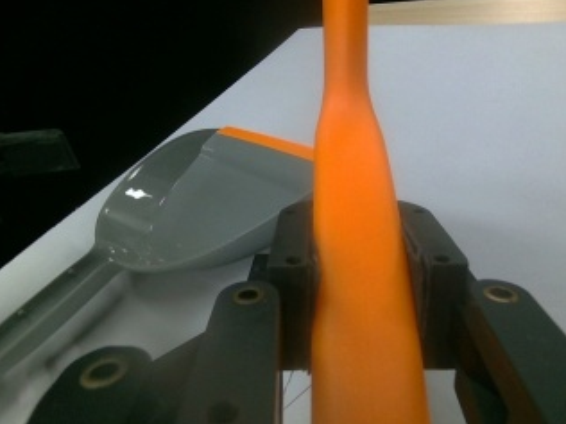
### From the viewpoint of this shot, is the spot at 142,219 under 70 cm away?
yep

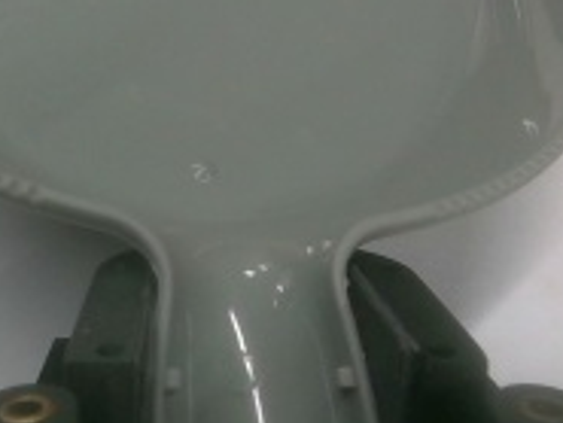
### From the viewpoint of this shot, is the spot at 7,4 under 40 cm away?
yep

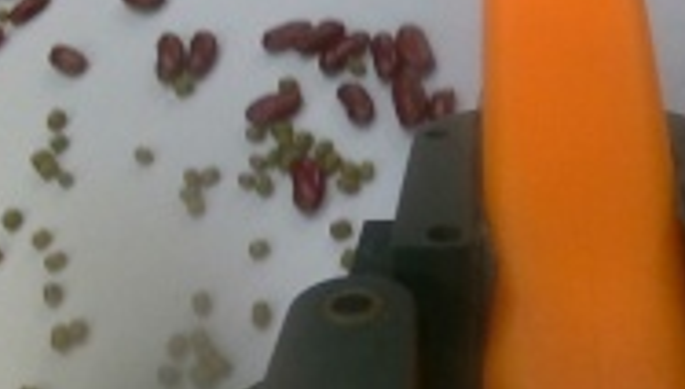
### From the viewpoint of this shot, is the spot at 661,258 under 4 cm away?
nope

